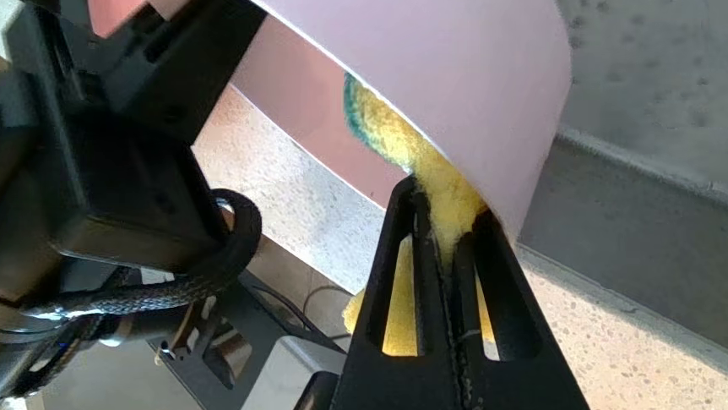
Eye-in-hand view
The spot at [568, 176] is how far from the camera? Looks like 44.9 centimeters.
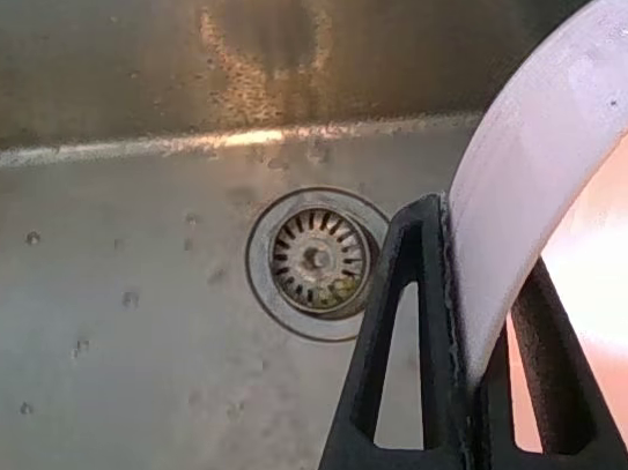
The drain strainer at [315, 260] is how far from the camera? Looks like 54.7 centimeters.
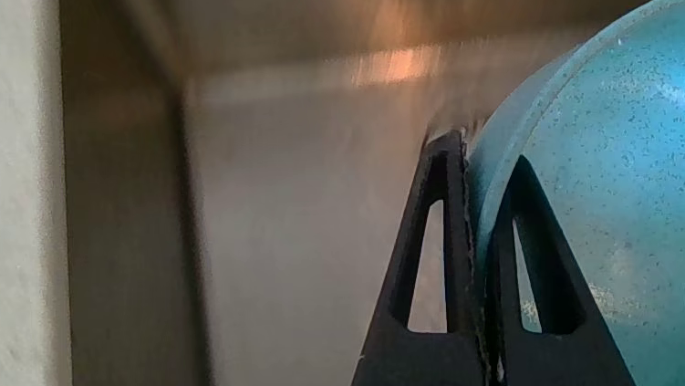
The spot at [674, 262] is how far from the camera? Looks like 17.3 centimeters.
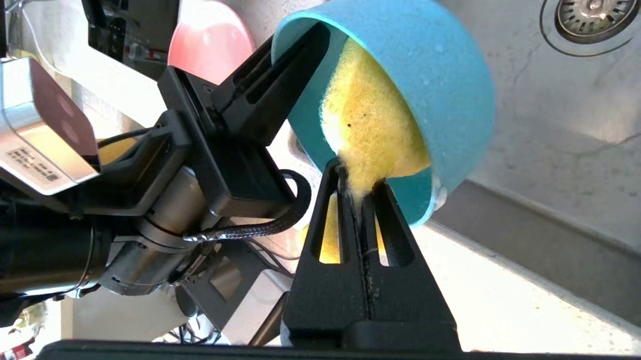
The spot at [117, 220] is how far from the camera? Looks like 18.5 centimeters.
